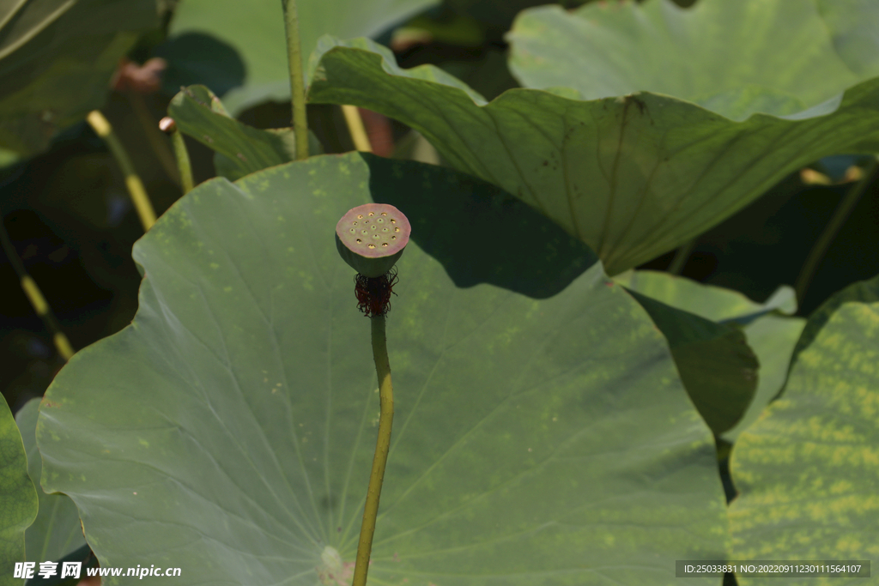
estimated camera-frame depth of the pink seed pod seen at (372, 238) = 73.8 cm
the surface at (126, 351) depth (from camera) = 92.5 cm
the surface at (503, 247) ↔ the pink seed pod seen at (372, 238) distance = 33.5 cm
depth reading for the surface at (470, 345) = 102.5 cm
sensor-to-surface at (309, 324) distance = 101.3 cm
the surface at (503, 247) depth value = 104.9 cm
